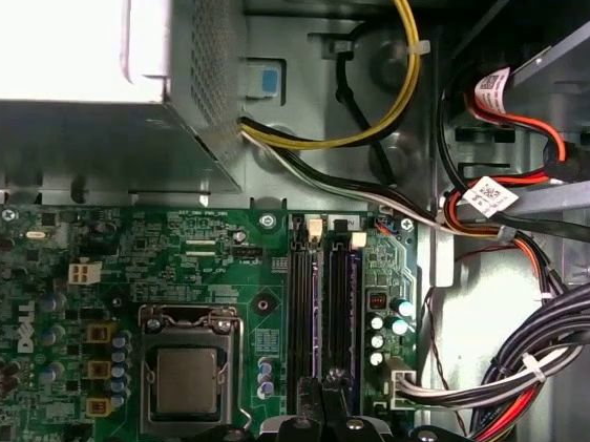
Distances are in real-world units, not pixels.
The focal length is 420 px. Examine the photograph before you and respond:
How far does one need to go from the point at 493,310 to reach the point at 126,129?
0.22 meters

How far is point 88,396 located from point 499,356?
19.9 cm

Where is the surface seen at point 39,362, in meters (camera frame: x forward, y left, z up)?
(0.208, 0.131, -0.072)

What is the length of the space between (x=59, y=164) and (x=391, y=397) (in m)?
0.17

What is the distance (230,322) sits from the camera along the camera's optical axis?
21.2 centimetres

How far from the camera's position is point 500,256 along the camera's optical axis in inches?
9.27

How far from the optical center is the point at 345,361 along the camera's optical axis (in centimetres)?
20.6

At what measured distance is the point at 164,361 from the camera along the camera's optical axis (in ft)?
0.68

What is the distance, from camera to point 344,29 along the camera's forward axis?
0.23 metres

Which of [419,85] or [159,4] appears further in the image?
[419,85]

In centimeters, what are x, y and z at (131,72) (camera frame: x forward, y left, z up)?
(7.5, 2.9, 2.7)

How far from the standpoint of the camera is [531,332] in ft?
0.56

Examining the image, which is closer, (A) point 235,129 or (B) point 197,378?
(A) point 235,129

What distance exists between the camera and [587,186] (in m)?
0.11

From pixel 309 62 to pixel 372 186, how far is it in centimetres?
7.9

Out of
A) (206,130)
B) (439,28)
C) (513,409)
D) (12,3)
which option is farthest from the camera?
(439,28)

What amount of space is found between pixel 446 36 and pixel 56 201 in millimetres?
230

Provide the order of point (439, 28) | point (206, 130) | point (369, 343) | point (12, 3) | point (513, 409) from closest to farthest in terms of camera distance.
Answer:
point (12, 3)
point (206, 130)
point (513, 409)
point (369, 343)
point (439, 28)

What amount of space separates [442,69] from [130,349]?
22.2cm

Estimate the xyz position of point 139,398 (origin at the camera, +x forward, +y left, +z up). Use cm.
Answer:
(20.7, 7.9, -9.0)

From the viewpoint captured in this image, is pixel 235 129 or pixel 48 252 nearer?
pixel 235 129

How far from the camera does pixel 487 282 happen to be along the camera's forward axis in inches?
9.23

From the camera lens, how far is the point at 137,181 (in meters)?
0.18
